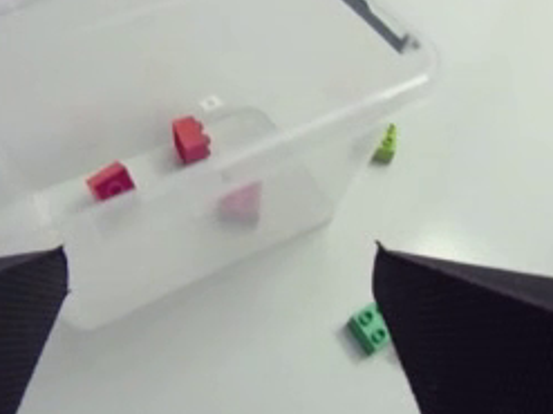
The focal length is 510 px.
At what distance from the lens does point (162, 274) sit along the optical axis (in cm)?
32.7

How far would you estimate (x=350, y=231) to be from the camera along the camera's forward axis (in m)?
0.416

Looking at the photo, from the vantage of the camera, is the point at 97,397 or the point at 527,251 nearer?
the point at 97,397

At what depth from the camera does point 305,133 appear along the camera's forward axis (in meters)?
0.237

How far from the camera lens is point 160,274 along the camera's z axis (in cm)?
32.5

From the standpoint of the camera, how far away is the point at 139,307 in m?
0.364

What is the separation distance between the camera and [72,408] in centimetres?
31.9

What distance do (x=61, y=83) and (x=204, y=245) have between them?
0.159 metres

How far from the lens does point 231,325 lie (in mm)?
366

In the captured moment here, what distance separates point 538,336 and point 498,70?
1.818 feet

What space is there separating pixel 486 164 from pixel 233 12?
0.915 feet

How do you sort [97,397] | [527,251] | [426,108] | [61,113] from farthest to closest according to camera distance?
[426,108]
[527,251]
[61,113]
[97,397]

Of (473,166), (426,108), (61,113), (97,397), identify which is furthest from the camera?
(426,108)

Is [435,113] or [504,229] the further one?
[435,113]

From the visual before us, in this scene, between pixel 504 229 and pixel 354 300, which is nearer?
pixel 354 300

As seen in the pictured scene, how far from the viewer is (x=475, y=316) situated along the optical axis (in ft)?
0.243

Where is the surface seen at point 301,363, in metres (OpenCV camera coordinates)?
(0.019, 0.114, 0.355)

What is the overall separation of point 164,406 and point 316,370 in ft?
0.359

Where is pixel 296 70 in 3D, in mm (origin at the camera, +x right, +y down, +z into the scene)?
(18, -114, 416)

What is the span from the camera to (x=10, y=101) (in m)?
0.322

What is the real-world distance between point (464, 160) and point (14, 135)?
0.397 metres

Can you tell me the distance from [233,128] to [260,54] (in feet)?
0.241

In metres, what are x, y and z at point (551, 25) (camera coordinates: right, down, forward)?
(0.393, -0.234, 0.602)
